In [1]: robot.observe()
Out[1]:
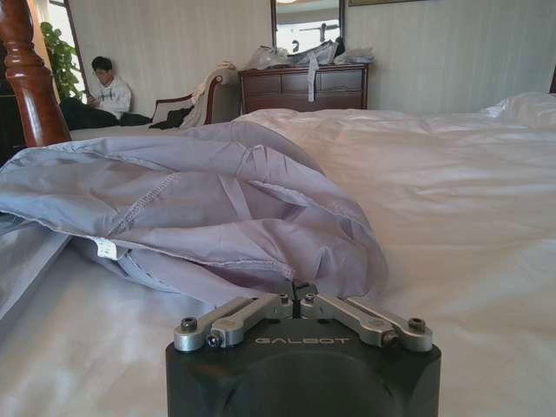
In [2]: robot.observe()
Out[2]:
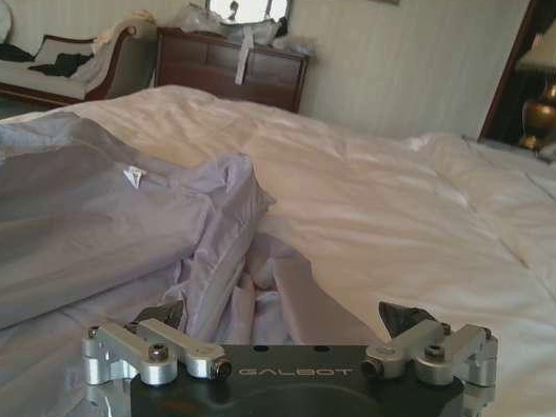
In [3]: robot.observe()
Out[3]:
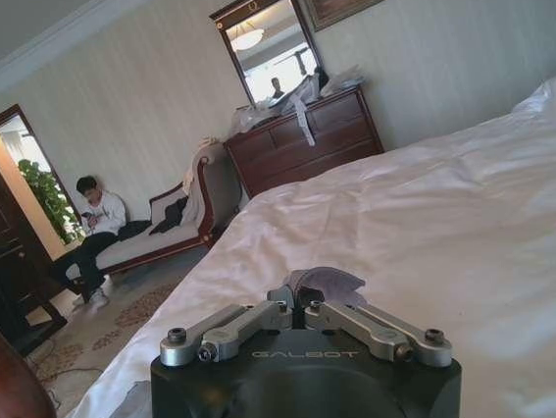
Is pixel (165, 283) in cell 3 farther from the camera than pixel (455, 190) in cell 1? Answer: Yes
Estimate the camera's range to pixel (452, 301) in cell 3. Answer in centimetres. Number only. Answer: 49.9
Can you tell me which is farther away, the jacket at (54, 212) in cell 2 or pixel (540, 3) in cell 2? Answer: pixel (540, 3) in cell 2
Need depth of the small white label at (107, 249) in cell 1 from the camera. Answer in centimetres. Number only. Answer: 29.5
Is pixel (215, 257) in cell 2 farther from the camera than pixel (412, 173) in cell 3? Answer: No
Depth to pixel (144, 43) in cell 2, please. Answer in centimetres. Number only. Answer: 313.6
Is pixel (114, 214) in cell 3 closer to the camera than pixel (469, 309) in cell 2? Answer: No
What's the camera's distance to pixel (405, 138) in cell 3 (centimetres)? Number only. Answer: 333.0
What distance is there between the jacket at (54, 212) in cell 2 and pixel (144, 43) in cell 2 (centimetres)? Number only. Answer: 304.8
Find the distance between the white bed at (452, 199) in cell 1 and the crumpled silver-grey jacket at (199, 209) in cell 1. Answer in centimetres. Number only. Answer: 34.4
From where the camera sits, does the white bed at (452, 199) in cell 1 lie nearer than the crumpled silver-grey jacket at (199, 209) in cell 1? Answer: No
